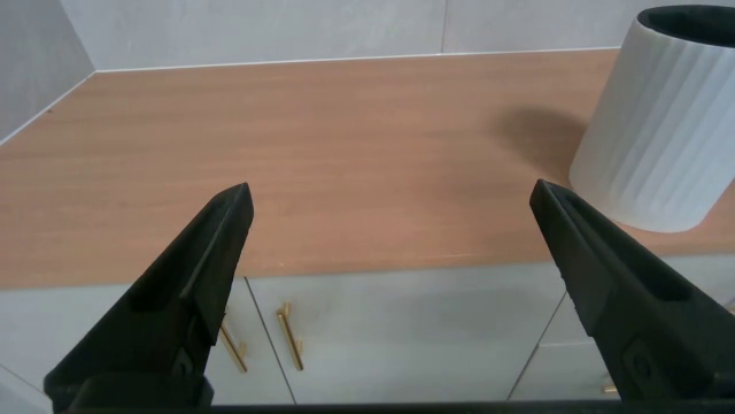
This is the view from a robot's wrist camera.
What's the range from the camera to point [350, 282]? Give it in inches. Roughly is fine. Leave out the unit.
17

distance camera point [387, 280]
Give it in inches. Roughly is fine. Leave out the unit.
17

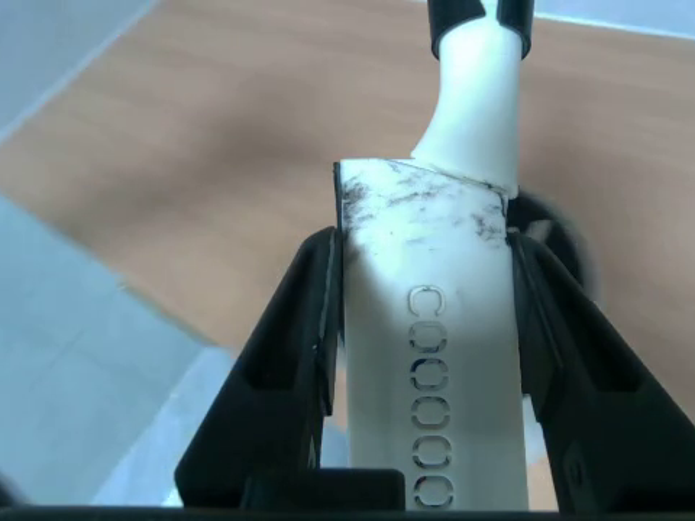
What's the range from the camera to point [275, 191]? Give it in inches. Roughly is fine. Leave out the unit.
26

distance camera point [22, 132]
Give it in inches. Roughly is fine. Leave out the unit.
38

